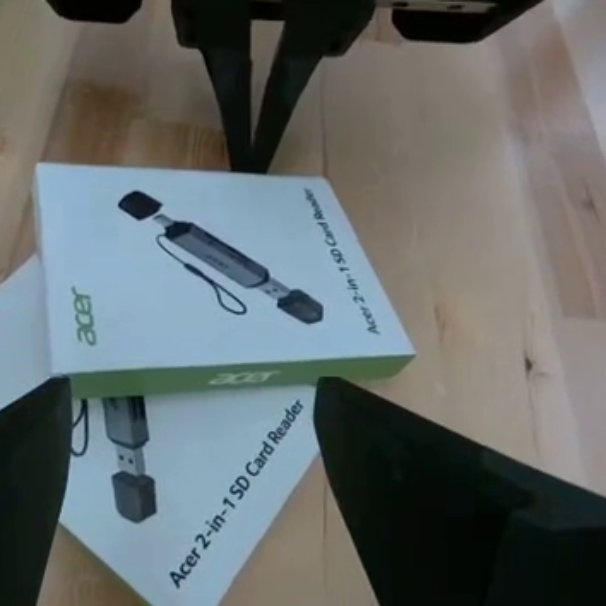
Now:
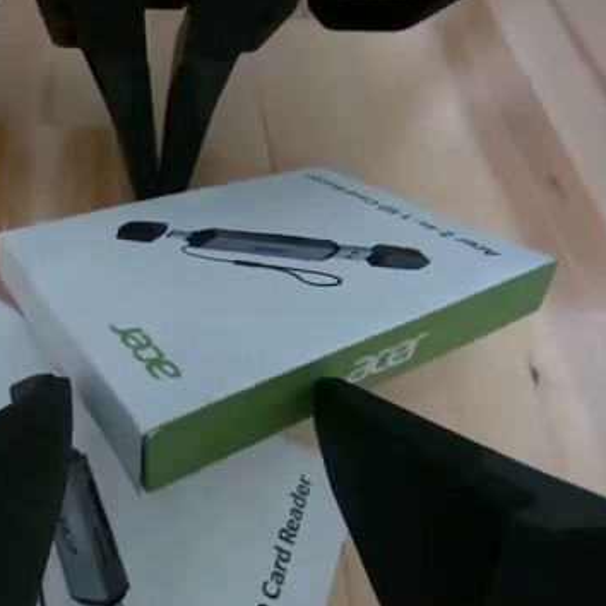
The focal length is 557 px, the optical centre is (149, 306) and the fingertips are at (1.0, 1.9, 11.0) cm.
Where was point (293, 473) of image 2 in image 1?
[288, 395]
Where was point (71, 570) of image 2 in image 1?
[110, 421]
